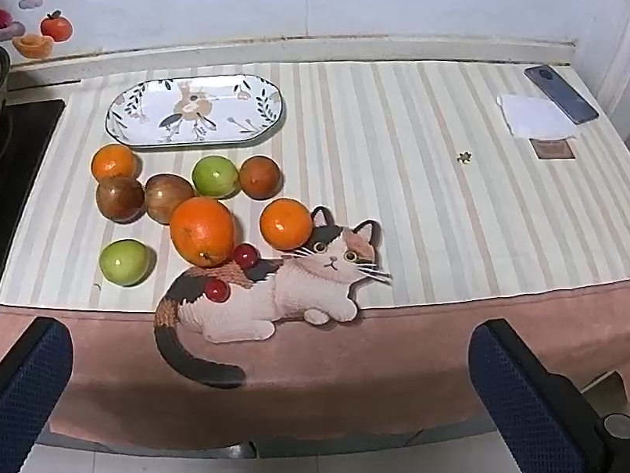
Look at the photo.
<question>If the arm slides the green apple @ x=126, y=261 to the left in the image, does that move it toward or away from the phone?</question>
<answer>away from</answer>
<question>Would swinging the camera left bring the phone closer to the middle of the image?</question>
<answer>no</answer>
